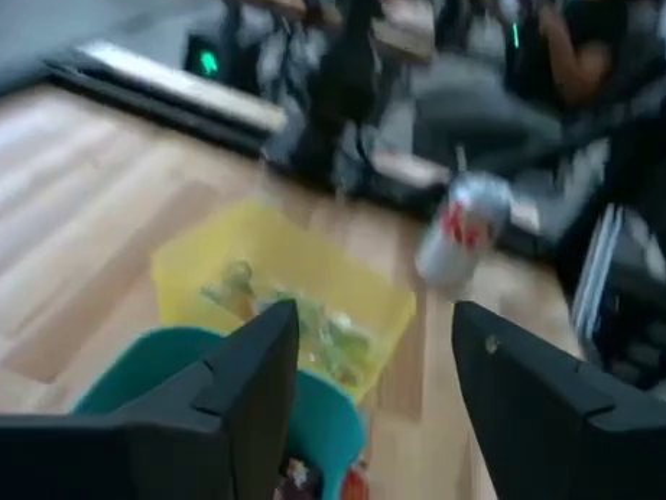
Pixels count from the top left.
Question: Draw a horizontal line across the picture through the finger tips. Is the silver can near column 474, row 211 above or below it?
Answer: above

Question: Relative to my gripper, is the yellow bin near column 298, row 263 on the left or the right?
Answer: left

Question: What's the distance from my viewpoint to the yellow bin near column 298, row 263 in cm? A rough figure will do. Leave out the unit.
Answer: 43

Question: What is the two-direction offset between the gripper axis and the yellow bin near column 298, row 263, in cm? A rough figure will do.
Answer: 5 to the left, 11 down

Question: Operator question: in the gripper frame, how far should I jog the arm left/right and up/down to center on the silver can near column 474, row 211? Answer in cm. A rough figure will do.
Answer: 12 to the right, 7 down

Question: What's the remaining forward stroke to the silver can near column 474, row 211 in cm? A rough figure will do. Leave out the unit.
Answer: 35

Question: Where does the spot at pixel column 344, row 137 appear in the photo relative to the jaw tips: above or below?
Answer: above

